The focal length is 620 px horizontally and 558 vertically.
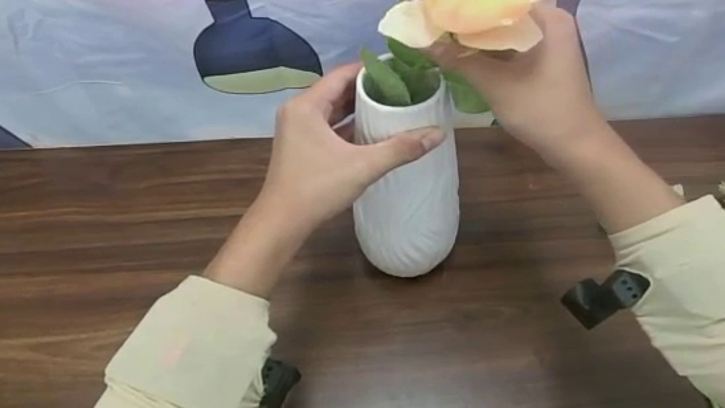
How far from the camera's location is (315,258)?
0.59 meters

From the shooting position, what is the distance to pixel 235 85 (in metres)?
0.60

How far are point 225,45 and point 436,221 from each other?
0.26 m

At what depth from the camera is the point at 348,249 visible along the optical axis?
0.60m

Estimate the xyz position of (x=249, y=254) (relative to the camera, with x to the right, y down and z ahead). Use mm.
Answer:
(-65, 32, 372)

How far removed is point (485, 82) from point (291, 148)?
0.13 m

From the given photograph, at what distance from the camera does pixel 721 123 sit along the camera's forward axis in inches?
27.71

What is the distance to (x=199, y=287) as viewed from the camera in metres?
0.36

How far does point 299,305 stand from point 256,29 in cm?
27.0

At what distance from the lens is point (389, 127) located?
1.278ft

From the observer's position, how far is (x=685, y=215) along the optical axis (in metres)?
0.31

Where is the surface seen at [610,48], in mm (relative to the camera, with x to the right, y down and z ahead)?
(239, -166, 574)

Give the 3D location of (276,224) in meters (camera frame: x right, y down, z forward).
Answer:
(-0.050, 0.013, 0.376)

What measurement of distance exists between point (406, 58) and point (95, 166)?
0.45 m

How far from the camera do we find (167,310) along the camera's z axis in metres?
0.35

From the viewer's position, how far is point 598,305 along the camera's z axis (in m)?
0.37
